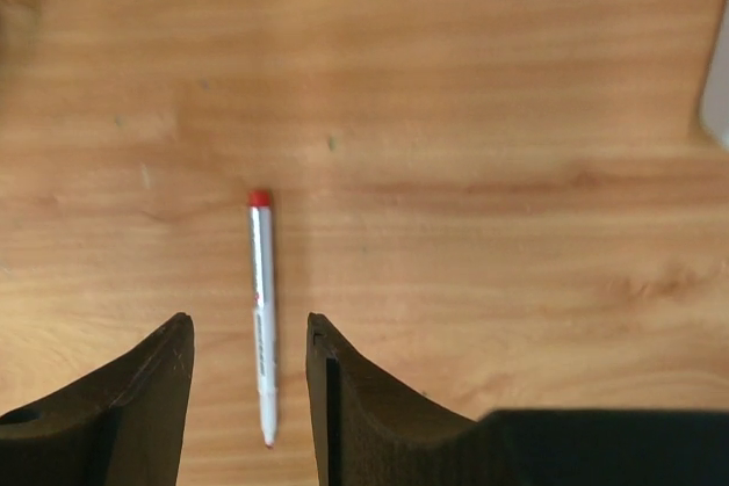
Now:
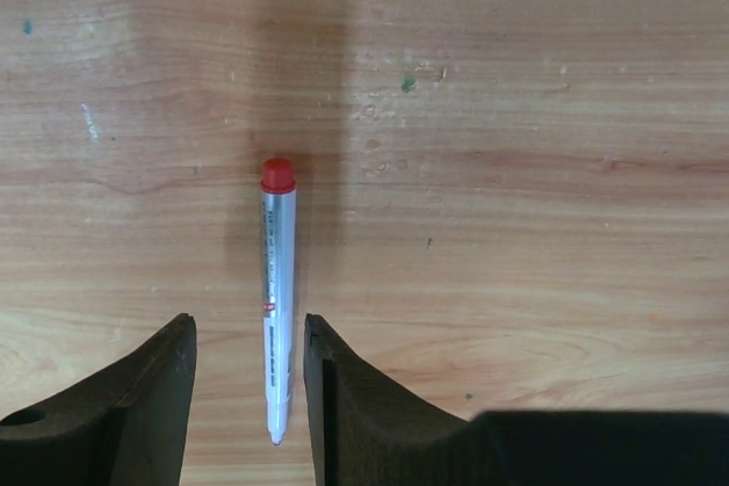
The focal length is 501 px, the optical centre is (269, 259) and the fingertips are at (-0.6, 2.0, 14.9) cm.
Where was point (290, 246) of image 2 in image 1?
[269, 253]
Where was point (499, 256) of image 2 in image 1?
[414, 260]
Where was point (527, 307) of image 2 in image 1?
[446, 303]
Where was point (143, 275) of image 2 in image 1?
[169, 284]
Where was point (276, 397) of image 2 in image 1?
[265, 390]
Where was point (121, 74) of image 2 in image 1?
[166, 145]
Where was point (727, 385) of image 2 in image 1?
[630, 373]
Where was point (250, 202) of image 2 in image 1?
[242, 225]
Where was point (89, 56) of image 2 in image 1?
[149, 136]
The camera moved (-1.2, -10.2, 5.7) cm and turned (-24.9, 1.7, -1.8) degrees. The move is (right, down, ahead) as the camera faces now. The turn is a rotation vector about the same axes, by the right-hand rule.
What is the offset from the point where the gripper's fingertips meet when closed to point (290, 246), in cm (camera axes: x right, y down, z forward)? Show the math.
Same point in image 1: (269, 253)
Lens distortion: small
With the camera's turn undone = (269, 253) rotated by (24.9, -1.7, 1.8) degrees = (257, 19)
Parallax in y = 19 - 246 = -227 px
Pixels from centre = 19 - 259 = -240 px
Depth = (focal length × move down - pixels from centre × move ahead) / parallax = (501 × (-10.2) - (-240) × 5.7) / (-227) = (-5110.2 - (-1368)) / (-227) = -3742.2 / (-227) = 16.5 cm
Right of the camera = (x - centre x) × depth / focal length = (290 - 269) × 16.5 / 501 = 0.7 cm
Down from the camera = (y - centre y) × depth / focal length = (246 - 259) × 16.5 / 501 = -0.4 cm
From the fingertips = (right, down, depth) - fingertips = (0.7, -0.4, 16.5) - (-0.6, 2.0, 14.9) = (1.3, -2.4, 1.6) cm
Between the fingers? no
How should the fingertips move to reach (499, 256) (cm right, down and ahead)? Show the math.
Same point in image 1: (414, 260)
Lens distortion: small
With the camera's turn undone = (414, 260) rotated by (24.9, -1.7, 1.8) degrees = (415, 34)
Parallax in y = 34 - 256 = -222 px
Pixels from centre = 34 - 259 = -225 px
Depth = (focal length × move down - pixels from centre × move ahead) / parallax = (501 × (-10.2) - (-225) × 5.7) / (-222) = (-5110.2 - (-1282.5)) / (-222) = -3827.7 / (-222) = 17.2 cm
Right of the camera = (x - centre x) × depth / focal length = (499 - 269) × 17.2 / 501 = 7.9 cm
Down from the camera = (y - centre y) × depth / focal length = (256 - 259) × 17.2 / 501 = -0.1 cm
From the fingertips = (right, down, depth) - fingertips = (7.9, -0.1, 17.2) - (-0.6, 2.0, 14.9) = (8.5, -2.1, 2.3) cm
Between the fingers? no
